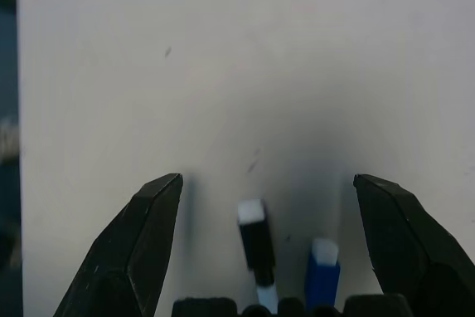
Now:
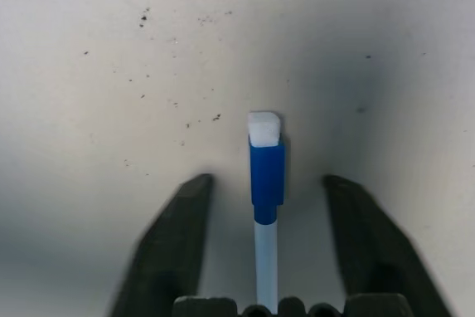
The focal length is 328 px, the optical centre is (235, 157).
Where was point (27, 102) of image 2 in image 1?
hidden
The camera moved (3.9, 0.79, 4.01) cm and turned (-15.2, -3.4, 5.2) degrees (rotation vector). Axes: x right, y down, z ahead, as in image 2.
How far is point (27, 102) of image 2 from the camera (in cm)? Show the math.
Match in image 1: hidden, so can't triangulate
Depth ≈ 11.0 cm
